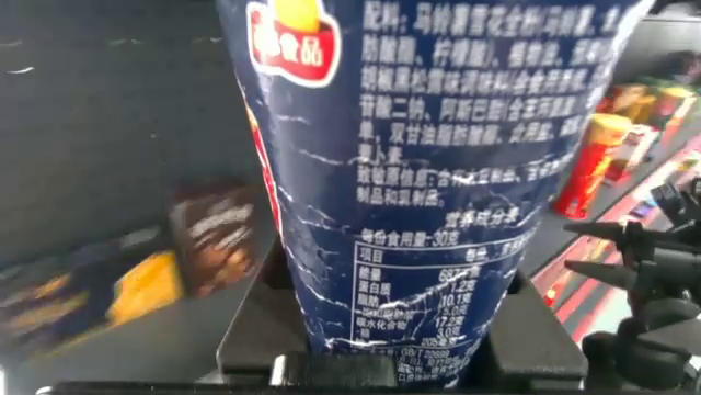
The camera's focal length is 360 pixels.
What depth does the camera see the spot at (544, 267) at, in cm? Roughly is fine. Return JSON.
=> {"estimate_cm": 60}
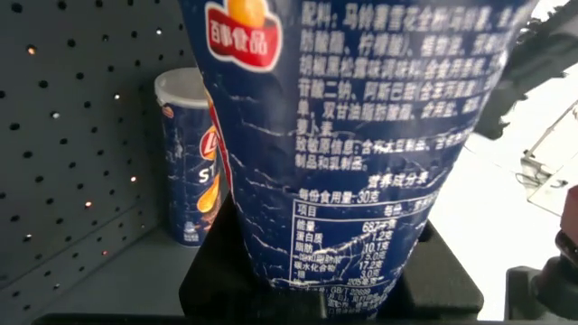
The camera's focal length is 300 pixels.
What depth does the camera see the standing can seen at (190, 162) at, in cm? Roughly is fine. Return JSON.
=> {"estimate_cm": 26}
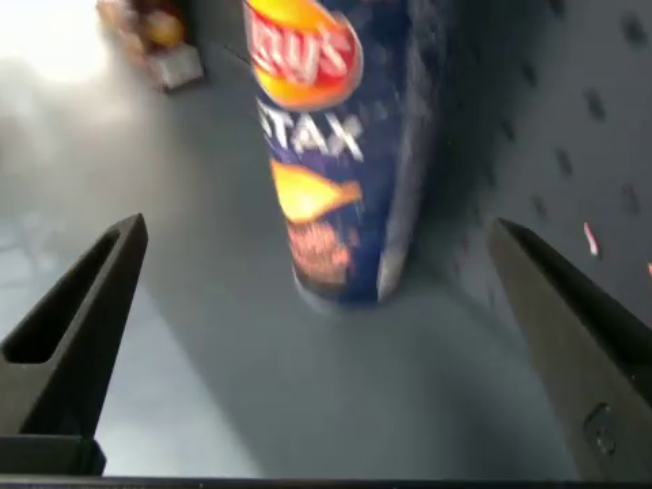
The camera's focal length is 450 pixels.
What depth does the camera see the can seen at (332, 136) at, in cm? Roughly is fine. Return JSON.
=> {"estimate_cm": 19}
